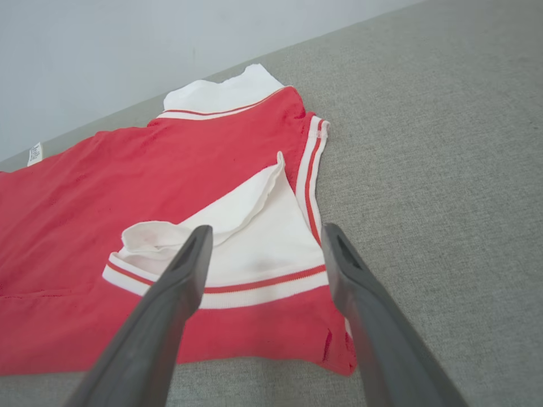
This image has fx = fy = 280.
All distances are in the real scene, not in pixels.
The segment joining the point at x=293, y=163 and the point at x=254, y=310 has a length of 11.2 centimetres.
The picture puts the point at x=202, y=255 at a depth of 9.7 centimetres.
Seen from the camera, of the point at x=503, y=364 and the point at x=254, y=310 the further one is the point at x=254, y=310.
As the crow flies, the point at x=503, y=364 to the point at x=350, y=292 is 9.6 centimetres.
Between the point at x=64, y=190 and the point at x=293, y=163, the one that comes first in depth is the point at x=293, y=163.
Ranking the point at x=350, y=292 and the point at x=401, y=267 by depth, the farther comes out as the point at x=401, y=267.
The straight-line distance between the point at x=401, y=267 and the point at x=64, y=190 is 33.3 centimetres.
